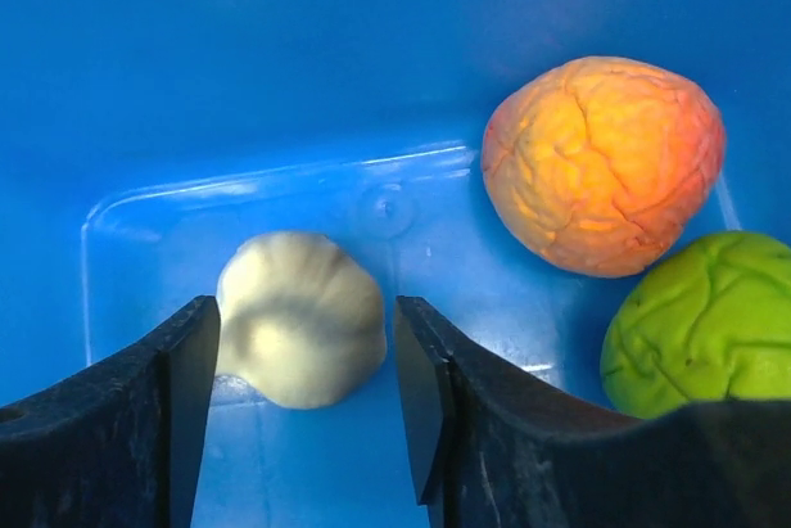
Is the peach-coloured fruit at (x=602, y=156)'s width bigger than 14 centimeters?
no
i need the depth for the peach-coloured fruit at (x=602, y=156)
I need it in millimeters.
around 142 millimeters
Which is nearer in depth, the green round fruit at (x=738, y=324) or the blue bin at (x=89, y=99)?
the green round fruit
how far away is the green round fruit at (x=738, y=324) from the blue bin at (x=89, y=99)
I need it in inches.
around 7.2 inches
